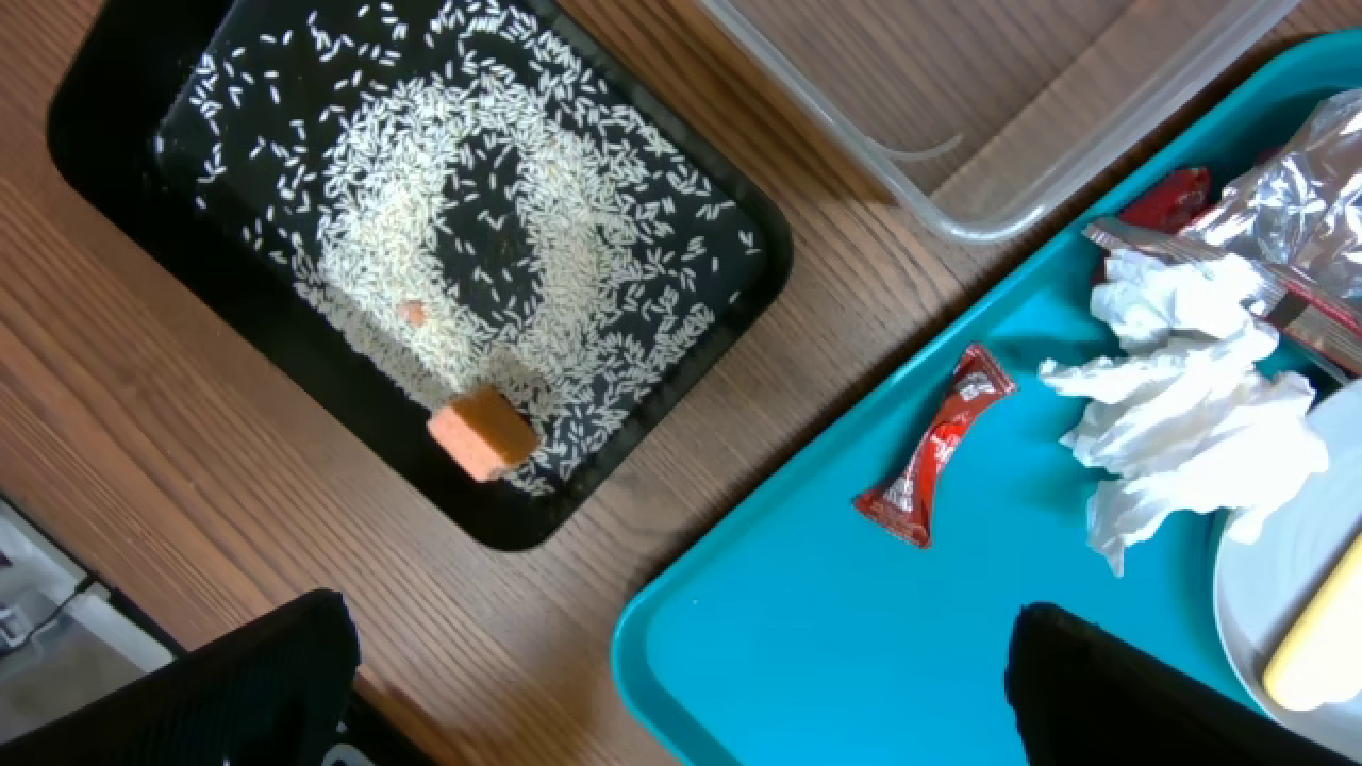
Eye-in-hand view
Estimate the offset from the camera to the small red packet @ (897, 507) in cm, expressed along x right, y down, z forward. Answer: (9.0, 5.2, 29.1)
